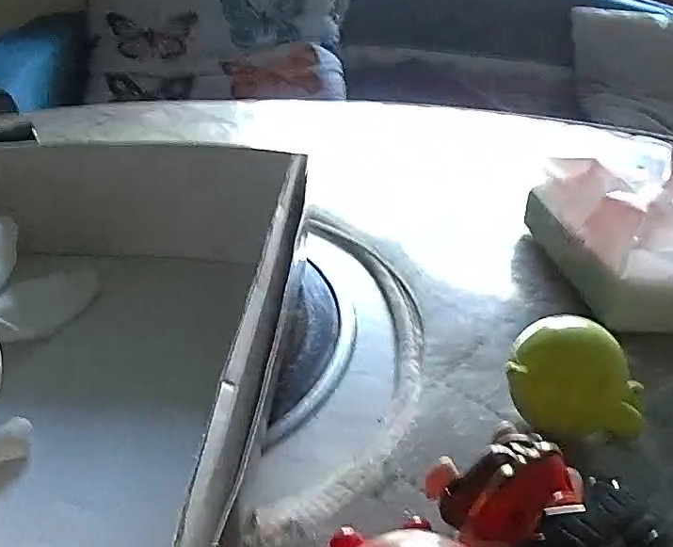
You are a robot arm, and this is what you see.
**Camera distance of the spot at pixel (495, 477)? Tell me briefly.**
The camera is separated from the spot at pixel (495, 477) by 196mm.

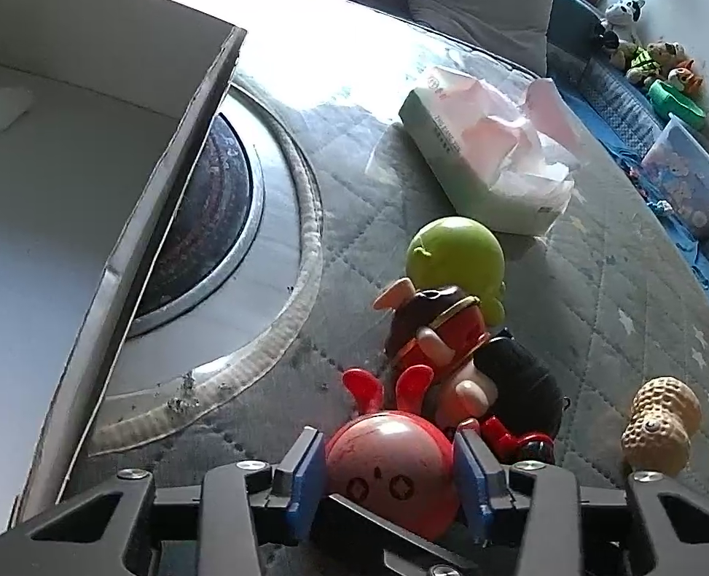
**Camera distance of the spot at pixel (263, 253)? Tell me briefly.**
The camera is separated from the spot at pixel (263, 253) by 255mm.

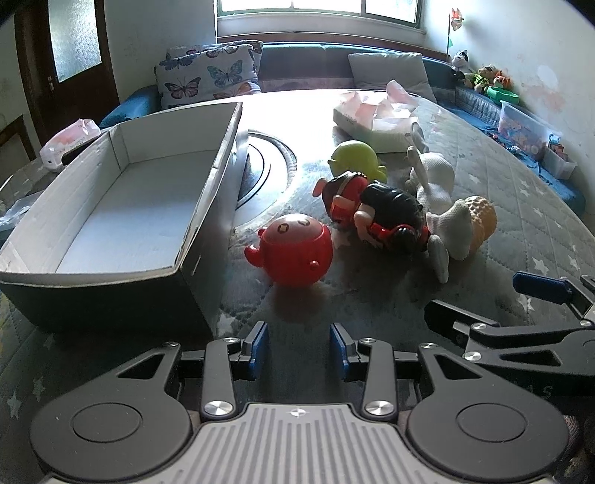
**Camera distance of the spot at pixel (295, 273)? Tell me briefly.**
The camera is separated from the spot at pixel (295, 273) by 167mm.

